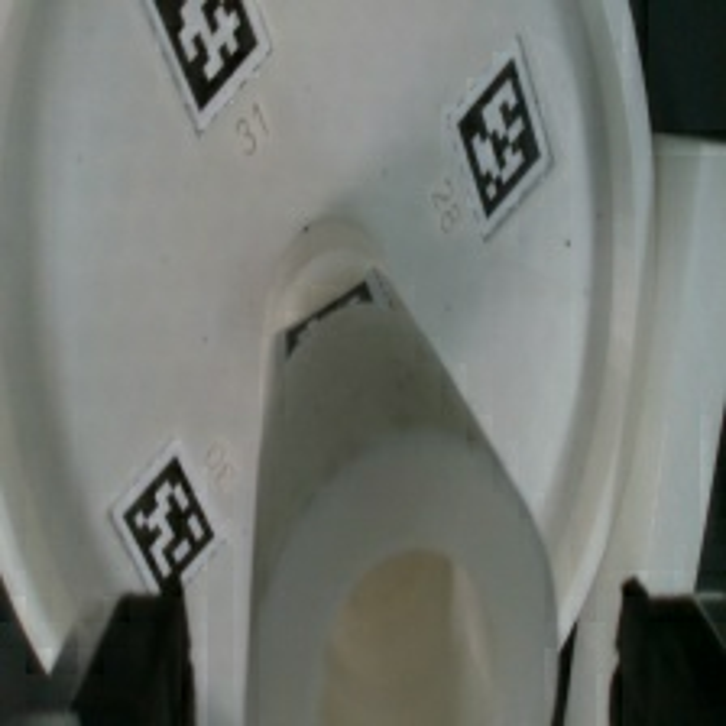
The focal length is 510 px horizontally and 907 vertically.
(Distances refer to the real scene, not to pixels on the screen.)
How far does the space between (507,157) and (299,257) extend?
6.8 cm

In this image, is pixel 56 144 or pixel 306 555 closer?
pixel 306 555

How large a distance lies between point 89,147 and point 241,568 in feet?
0.282

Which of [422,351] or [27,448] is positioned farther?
[27,448]

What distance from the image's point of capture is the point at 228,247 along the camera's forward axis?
154 mm

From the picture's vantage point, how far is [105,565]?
0.165 metres

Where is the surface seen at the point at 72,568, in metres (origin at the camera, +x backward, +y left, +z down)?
(-0.161, 0.092, 0.037)

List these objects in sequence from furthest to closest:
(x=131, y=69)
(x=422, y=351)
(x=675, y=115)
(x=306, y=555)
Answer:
(x=675, y=115), (x=131, y=69), (x=422, y=351), (x=306, y=555)

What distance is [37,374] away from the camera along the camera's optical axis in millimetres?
150

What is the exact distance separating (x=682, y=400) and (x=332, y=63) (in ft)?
0.397

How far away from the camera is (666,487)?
6.42 inches

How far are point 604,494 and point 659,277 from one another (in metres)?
0.045

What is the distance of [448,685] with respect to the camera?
0.079 m

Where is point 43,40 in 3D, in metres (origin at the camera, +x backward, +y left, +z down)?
(-0.136, 0.086, -0.048)

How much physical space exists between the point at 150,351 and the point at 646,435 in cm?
15.7

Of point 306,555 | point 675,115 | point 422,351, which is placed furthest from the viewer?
point 675,115

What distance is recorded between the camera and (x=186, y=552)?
169 mm

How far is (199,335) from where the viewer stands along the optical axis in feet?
0.515

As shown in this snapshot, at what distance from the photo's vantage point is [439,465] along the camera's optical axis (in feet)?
0.208

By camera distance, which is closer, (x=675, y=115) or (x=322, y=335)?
(x=322, y=335)

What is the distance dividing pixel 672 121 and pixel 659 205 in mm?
24

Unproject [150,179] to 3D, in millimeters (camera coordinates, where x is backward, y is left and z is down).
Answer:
(-147, 62, -29)

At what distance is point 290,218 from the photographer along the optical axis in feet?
0.509
